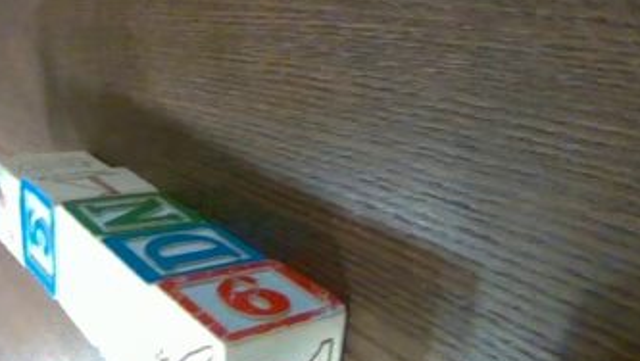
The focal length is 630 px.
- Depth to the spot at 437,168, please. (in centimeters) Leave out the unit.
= 10.9
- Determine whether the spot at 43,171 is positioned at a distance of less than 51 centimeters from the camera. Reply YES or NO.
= YES.
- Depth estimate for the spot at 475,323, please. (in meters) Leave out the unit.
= 0.105
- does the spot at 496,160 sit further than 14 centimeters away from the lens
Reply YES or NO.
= NO.
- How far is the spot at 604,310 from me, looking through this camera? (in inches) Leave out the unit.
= 3.4
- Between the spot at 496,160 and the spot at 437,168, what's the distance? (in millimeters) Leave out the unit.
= 13
